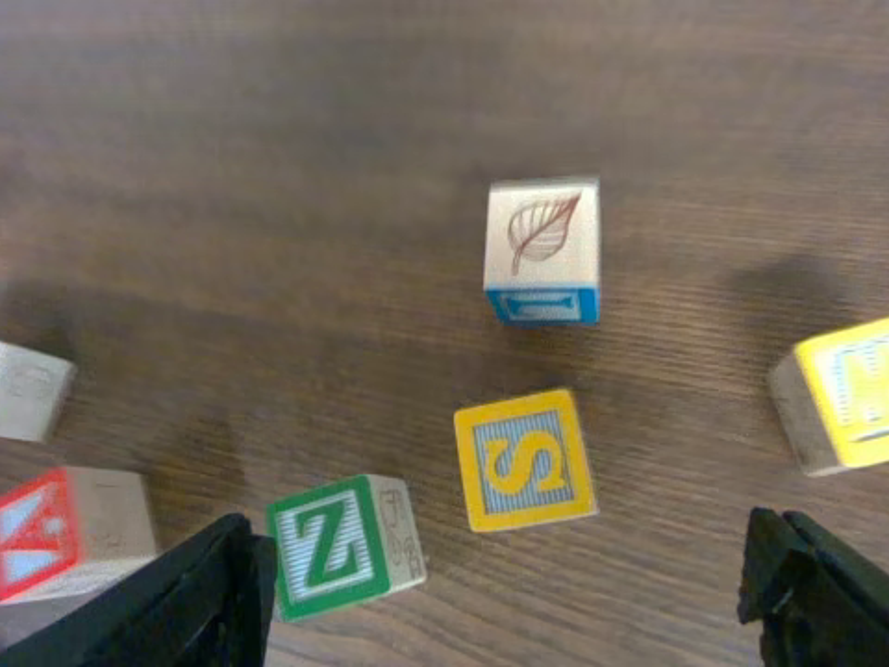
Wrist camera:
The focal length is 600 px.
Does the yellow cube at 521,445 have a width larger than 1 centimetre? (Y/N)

Y

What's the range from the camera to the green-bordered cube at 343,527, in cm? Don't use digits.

Fifteen centimetres

